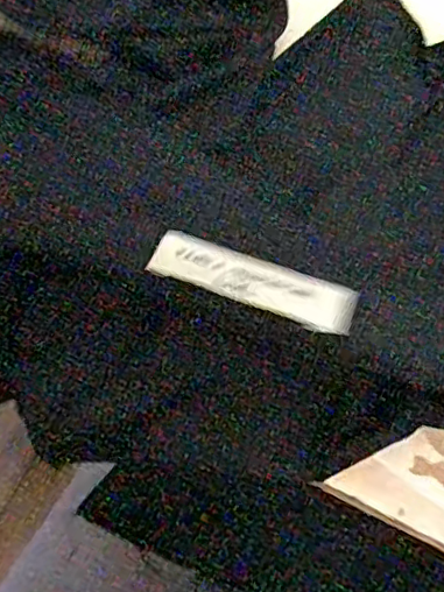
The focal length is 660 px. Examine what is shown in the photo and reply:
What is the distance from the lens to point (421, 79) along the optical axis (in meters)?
0.39

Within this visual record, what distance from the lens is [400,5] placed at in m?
0.38

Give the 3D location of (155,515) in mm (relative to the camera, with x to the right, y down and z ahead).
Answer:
(-41, 136, 434)

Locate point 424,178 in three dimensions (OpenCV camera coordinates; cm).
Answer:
(12.7, -7.4, 40.4)

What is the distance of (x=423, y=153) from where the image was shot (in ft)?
1.31

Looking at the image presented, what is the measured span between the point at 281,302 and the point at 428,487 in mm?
145

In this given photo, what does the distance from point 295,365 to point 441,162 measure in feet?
0.53

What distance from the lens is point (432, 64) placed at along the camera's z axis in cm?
38.5

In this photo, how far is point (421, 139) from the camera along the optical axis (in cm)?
39.8

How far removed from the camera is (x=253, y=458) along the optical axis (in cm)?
44.2

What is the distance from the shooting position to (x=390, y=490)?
0.32m

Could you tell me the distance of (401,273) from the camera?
41.8cm

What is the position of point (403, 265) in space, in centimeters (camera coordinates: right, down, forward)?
(11.5, -2.0, 41.6)

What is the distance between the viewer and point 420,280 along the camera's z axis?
416mm

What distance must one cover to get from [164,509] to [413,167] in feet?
0.87

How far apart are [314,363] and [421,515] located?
14.2 centimetres

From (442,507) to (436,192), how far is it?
188 millimetres
